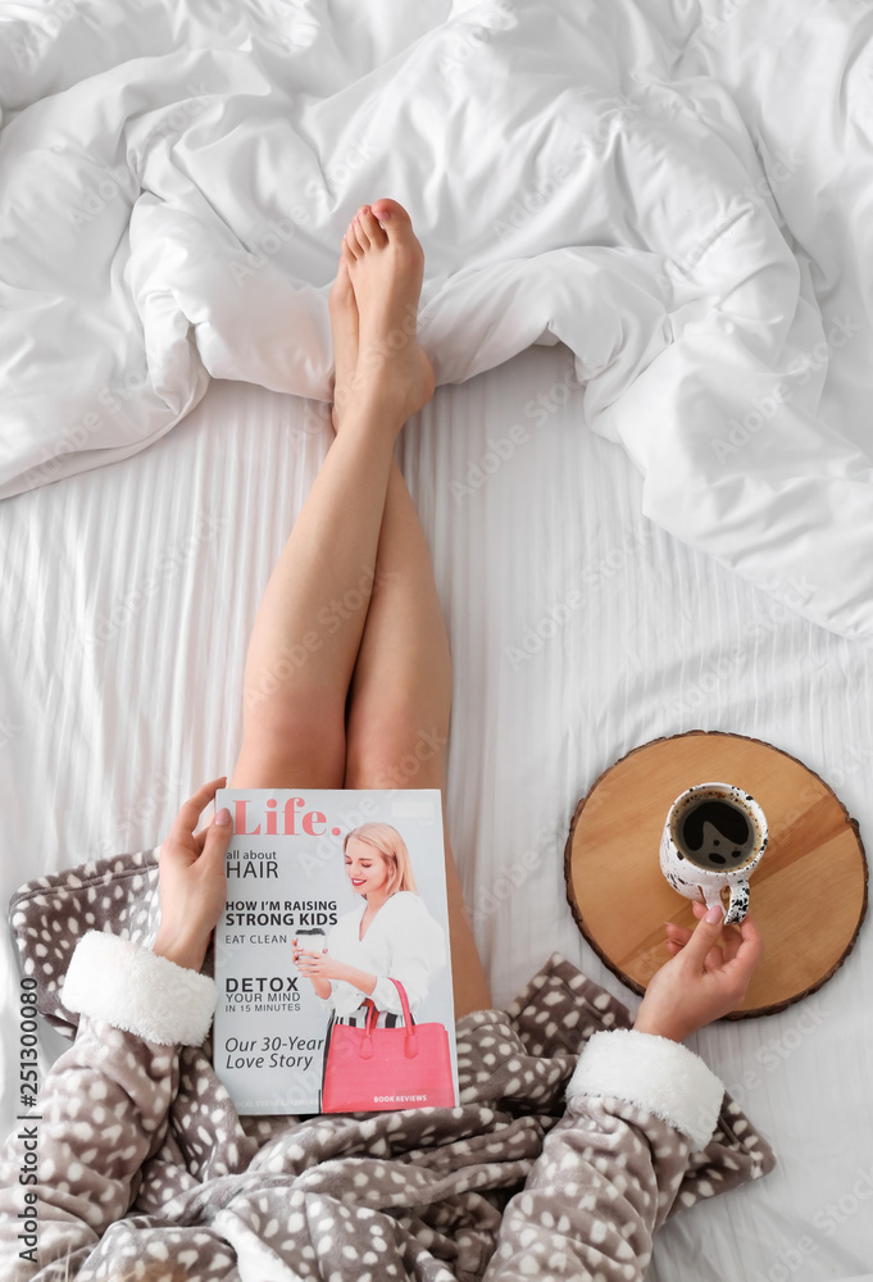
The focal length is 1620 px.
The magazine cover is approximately 0.20 meters in width.
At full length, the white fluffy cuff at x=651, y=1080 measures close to 0.13 meters.
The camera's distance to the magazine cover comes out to 1.41 meters.
